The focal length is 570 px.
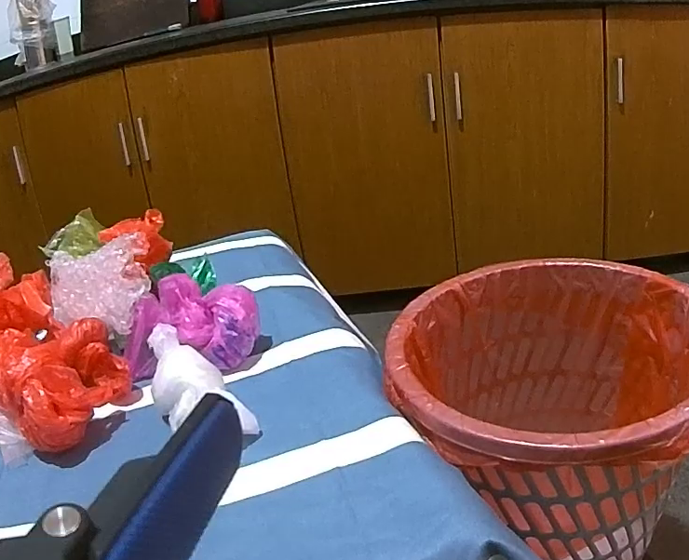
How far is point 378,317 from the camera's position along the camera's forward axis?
1.474 m

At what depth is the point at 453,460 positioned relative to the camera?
1.191 ft

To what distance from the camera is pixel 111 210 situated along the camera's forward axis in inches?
56.58

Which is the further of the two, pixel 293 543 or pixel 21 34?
pixel 21 34

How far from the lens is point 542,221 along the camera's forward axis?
1331 millimetres

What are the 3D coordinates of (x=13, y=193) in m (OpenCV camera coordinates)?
(-0.977, -0.221, 1.449)

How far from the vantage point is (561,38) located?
1.124m

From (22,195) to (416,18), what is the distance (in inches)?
46.25

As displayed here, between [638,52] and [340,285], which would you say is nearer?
[638,52]

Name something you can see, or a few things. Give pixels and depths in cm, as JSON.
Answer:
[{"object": "basket", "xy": [560, 369], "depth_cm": 57.1}]

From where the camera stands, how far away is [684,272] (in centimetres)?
135.5

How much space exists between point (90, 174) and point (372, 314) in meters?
0.840

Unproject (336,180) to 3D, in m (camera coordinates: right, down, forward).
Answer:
(-0.022, -0.234, 1.341)

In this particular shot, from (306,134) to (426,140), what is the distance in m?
0.279

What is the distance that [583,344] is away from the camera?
0.554 m

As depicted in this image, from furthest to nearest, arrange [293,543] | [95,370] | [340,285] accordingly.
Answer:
[340,285]
[95,370]
[293,543]

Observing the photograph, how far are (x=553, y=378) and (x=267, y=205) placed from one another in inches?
37.56

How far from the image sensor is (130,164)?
4.505ft
